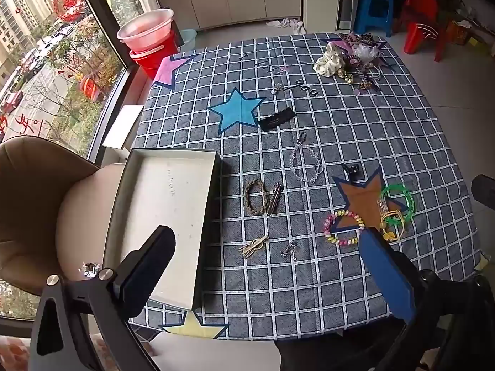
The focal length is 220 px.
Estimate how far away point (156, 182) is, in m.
0.419
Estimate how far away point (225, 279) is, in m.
0.333
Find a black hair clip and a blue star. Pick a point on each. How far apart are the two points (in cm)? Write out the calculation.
Black hair clip: pixel (270, 122), depth ≈ 45.9 cm
Blue star: pixel (238, 110), depth ≈ 48.9 cm
Difference across the image ≈ 8.0 cm
Depth difference = 48.9 - 45.9 = 3.0 cm
Total distance = √(difference across the image² + depth difference²) = √(8.0² + 3.0²) = 8.5 cm
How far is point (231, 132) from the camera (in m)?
0.462
